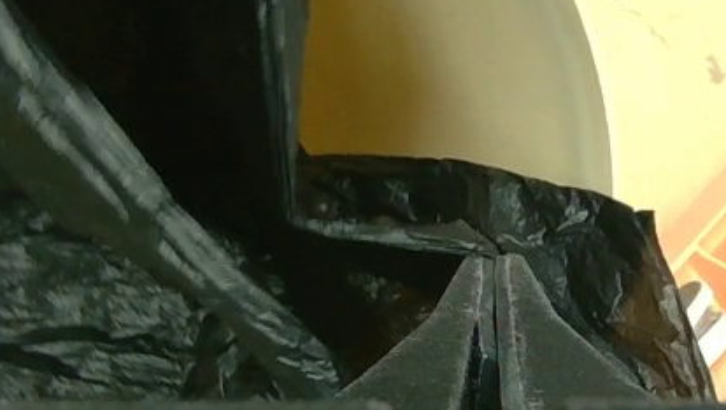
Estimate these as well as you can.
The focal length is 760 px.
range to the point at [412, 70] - 246 mm
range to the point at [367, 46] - 256 mm
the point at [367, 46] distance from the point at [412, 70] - 20 mm
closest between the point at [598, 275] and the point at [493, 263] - the point at [493, 263]
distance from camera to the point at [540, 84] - 203 mm
